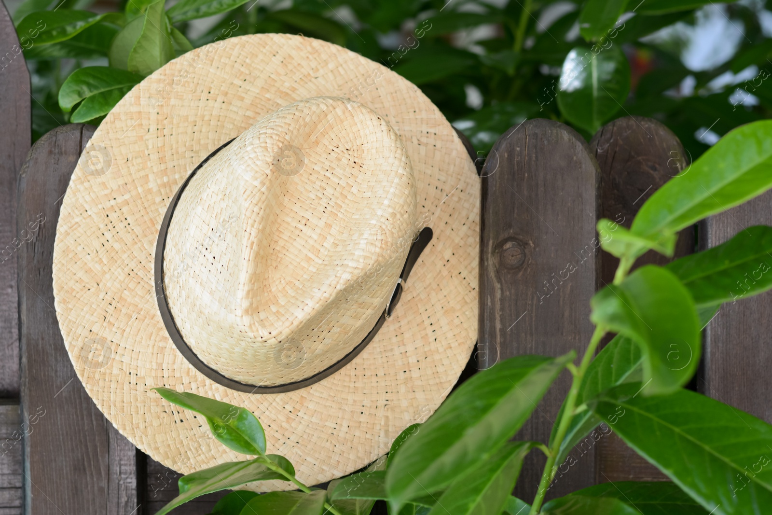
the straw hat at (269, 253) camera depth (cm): 67.1
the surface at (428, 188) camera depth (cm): 75.1
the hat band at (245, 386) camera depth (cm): 71.8
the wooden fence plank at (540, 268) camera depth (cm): 73.0
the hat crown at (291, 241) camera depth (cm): 67.9
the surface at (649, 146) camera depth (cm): 74.2
